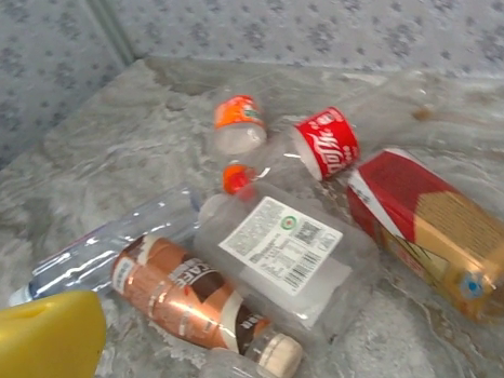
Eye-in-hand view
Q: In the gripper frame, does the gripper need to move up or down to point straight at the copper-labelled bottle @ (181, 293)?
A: down
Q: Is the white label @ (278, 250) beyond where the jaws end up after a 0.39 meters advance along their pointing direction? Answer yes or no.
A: no
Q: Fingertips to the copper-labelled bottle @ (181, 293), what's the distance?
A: 0.247 meters
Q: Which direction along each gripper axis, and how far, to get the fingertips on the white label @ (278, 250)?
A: 0.022 meters left, 0.139 meters down and 0.191 meters forward
